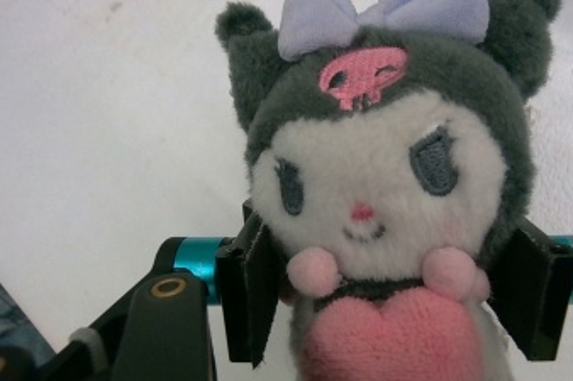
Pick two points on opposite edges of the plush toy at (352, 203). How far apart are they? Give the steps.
Physical size ≈ 5.9 cm
Edge pixels: (253, 203), (526, 203)
Apparent size = 526 − 253 = 273 px
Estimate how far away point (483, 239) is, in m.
0.08
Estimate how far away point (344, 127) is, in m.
0.07
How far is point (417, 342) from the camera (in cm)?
6.3
